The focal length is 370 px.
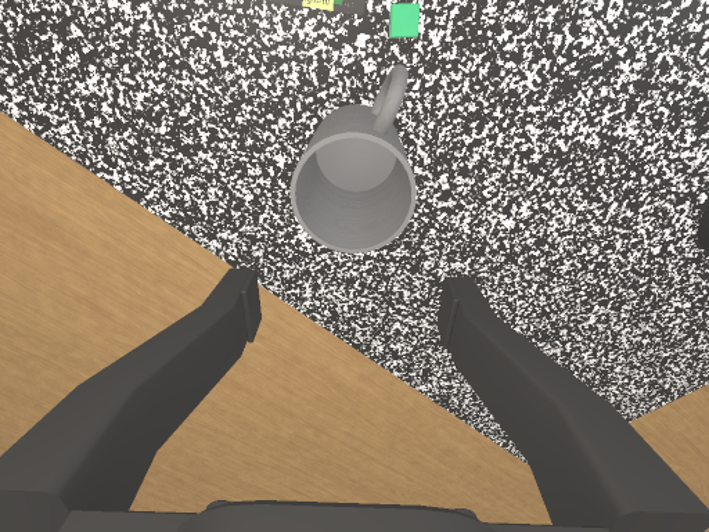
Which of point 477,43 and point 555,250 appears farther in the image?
point 555,250

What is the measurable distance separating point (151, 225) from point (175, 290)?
30.2 cm

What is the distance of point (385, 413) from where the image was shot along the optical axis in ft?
6.351

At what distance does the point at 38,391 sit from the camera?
74.98 inches

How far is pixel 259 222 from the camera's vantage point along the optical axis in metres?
0.356

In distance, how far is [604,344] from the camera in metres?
0.427

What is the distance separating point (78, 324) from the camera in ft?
5.455

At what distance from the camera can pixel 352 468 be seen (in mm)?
2208

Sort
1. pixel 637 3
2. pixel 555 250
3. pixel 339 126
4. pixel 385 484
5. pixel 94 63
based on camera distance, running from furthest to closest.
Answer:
pixel 385 484
pixel 555 250
pixel 94 63
pixel 637 3
pixel 339 126

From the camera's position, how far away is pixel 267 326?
164.3 cm

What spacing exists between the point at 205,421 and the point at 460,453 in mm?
1449

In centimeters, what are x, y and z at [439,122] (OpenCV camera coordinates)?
(7.1, -12.0, 30.5)

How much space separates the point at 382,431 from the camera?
201.5 centimetres

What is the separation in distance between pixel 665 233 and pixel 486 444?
203.7 cm

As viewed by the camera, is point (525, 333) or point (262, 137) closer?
point (262, 137)

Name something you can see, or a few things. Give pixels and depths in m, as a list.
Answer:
- block [403, 20]: 0.253 m
- mug [356, 175]: 0.326 m

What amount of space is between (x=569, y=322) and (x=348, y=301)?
0.251m

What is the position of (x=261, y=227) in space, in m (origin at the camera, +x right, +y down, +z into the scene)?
(-0.092, -0.037, 0.359)
